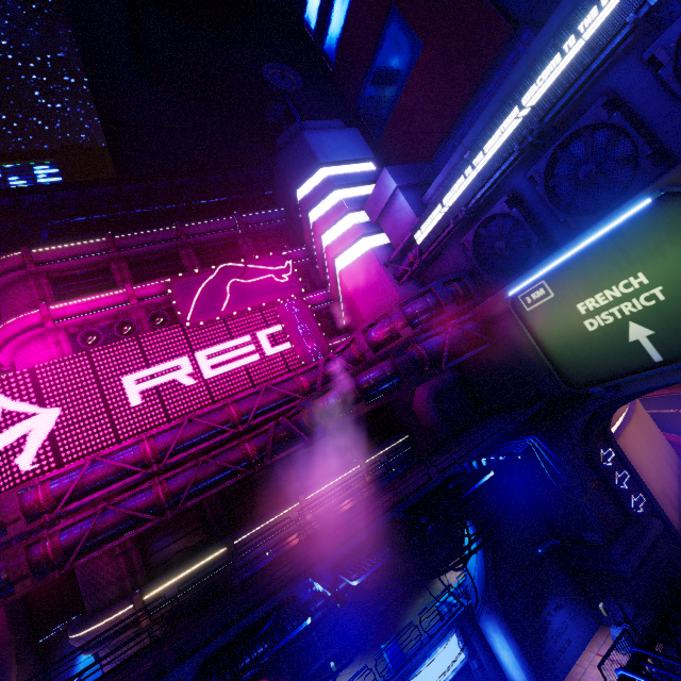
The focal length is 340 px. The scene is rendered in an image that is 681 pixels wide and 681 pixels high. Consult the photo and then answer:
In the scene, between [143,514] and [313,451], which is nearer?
[143,514]

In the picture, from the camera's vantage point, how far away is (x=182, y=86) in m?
43.6

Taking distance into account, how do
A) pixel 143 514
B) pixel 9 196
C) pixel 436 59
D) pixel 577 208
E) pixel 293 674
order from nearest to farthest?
pixel 577 208 < pixel 143 514 < pixel 293 674 < pixel 436 59 < pixel 9 196

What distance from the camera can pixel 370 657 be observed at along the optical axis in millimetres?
19375

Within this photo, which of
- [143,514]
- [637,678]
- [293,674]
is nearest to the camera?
[637,678]

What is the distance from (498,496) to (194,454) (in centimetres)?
1901

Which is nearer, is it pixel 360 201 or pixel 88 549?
pixel 88 549

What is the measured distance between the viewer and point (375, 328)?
21.1 meters

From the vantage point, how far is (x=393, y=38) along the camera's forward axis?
95.4 ft

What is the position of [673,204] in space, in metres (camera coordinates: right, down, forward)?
(10.89, -4.44, 11.15)

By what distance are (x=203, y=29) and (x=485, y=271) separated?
138ft

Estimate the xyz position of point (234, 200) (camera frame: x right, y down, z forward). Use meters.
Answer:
(-12.46, -16.46, 40.06)

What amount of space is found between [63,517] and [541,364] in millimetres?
26955

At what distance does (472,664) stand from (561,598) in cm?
607

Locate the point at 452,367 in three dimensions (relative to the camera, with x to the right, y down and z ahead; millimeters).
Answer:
(7598, 1837, 23047)

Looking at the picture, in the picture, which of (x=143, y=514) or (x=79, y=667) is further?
(x=79, y=667)

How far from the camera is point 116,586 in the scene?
1920cm

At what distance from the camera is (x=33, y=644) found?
2527 centimetres

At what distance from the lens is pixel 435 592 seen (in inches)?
869

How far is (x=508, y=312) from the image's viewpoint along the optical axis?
18.2 meters

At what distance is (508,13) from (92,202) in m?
37.3

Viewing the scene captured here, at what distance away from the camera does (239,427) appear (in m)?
21.4

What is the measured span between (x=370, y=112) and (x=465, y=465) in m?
34.2
